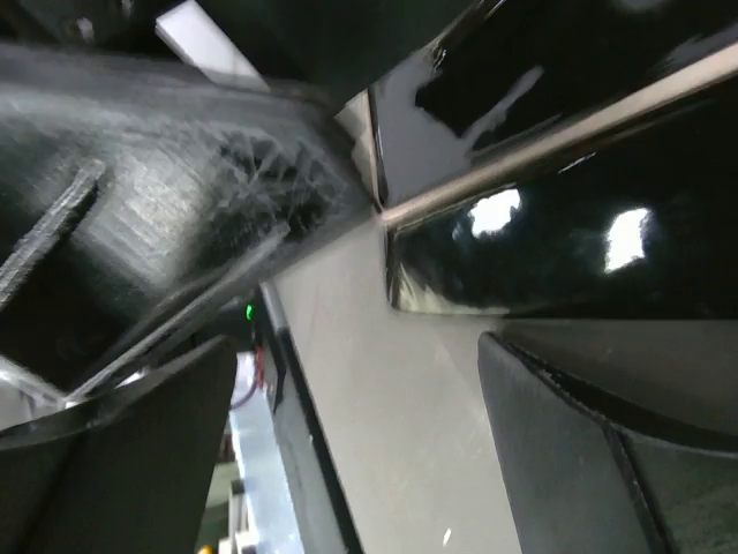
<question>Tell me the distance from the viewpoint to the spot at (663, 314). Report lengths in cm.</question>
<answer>9.5 centimeters</answer>
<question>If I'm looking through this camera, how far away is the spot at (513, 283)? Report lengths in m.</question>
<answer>0.137 meters</answer>
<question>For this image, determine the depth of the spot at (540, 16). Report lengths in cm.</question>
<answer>11.5 centimeters</answer>
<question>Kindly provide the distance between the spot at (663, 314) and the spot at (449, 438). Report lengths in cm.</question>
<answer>10.6 centimeters</answer>
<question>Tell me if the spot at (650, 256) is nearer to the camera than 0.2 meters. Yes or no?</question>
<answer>Yes</answer>
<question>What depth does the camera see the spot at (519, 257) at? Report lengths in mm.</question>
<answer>133 millimeters</answer>
